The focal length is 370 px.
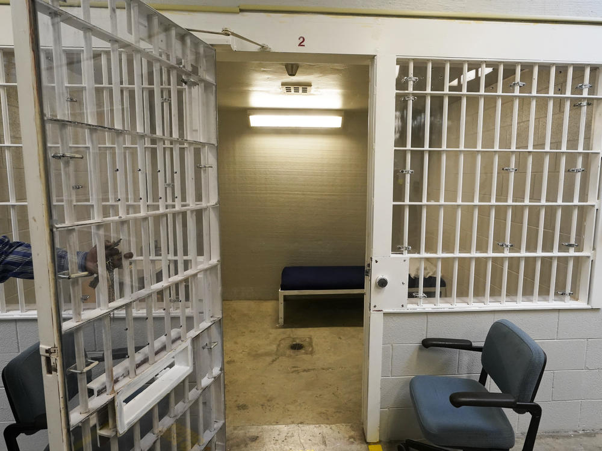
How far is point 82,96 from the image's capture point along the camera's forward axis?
3.82 feet

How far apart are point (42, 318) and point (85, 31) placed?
0.89m

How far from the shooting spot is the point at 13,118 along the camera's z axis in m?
1.95

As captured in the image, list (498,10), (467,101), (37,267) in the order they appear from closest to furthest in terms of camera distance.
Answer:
1. (37,267)
2. (498,10)
3. (467,101)

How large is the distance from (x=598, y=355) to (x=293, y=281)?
103 inches

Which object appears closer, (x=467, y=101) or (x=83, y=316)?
(x=83, y=316)

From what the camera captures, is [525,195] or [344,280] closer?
[525,195]

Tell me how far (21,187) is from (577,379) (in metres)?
3.44

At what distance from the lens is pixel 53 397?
1076mm

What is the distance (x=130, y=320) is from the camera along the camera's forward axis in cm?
138

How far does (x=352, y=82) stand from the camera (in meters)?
3.19

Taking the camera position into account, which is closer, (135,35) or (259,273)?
(135,35)

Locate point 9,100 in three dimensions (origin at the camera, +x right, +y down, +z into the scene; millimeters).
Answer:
(-1579, -679, 1977)

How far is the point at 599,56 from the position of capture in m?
1.98

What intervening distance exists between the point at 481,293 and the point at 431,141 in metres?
1.12

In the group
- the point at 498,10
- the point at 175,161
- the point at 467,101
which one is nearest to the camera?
the point at 175,161

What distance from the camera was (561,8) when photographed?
1.99 metres

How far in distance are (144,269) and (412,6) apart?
1.88 meters

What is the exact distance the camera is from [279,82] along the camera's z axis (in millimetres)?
3240

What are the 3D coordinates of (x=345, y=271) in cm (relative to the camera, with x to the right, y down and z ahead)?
(53, 55, 434)

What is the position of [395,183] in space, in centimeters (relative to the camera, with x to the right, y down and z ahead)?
(53, -23, 205)

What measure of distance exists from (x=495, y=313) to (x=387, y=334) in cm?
66

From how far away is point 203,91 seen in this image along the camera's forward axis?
1729 millimetres
